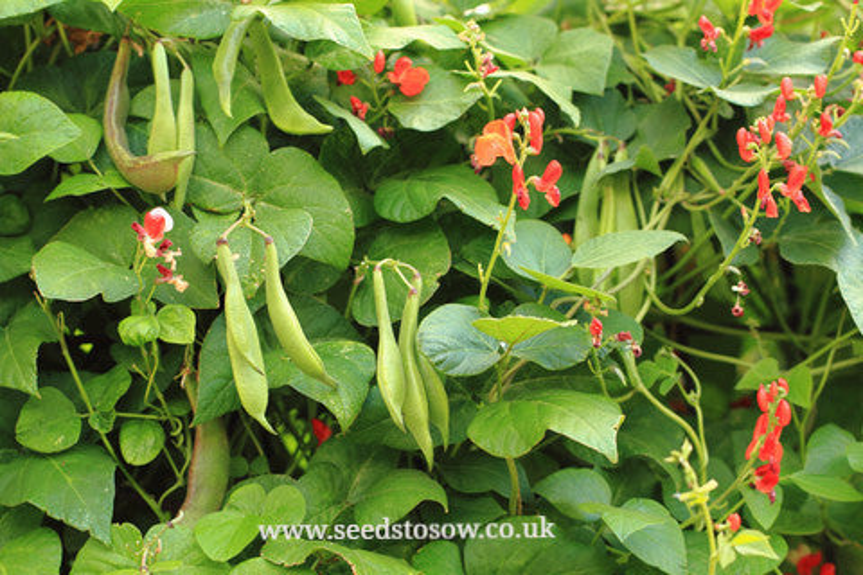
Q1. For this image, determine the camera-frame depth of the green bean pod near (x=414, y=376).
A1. 108.1 centimetres

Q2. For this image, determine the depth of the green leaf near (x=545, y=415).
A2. 106.2 centimetres

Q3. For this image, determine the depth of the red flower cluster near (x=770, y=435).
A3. 108.3 centimetres

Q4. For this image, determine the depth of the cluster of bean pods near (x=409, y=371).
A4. 107.9 centimetres

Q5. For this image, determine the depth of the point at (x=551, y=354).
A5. 110.0 centimetres

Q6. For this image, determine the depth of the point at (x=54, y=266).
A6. 108.7 centimetres

